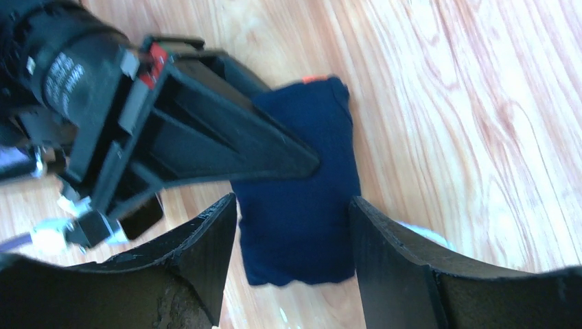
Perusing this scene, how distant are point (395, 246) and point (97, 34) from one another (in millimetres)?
176

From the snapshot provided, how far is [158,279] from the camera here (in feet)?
0.20

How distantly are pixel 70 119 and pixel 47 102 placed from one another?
0.02 metres

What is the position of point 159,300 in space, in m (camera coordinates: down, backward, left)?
(0.029, -0.063, 0.029)

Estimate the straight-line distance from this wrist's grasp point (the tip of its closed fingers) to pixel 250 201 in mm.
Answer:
23

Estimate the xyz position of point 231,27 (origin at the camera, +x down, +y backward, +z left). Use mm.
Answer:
(-95, -200, 44)

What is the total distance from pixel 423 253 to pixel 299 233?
7.7 cm

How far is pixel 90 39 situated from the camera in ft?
0.49

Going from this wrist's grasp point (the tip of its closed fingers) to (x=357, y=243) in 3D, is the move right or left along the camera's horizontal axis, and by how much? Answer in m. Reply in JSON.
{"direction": "right", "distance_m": 0.029}

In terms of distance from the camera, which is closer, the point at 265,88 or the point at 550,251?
the point at 550,251

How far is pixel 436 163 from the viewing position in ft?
0.49

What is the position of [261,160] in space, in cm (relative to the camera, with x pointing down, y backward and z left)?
(-0.4, -14.4, 1.7)

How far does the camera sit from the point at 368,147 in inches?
6.43

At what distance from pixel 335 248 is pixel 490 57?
11.6 centimetres

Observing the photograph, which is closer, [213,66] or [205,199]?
[213,66]

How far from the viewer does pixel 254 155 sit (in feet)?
0.47

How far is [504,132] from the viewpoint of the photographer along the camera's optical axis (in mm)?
134

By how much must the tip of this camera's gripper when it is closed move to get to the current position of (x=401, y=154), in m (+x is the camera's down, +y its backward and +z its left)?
(-0.024, -0.006, -0.056)

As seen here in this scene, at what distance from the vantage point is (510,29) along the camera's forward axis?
0.428 feet

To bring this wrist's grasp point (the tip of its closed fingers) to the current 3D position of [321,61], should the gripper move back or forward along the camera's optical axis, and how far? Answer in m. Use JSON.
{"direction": "forward", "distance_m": 0.023}

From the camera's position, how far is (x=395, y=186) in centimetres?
15.8

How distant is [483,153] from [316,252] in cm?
9.3

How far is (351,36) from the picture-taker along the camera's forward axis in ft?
0.54

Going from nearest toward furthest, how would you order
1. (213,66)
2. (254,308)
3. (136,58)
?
(136,58) < (213,66) < (254,308)

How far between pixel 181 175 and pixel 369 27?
0.13m

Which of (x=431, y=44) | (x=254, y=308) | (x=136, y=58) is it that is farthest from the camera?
(x=254, y=308)

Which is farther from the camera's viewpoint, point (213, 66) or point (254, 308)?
point (254, 308)
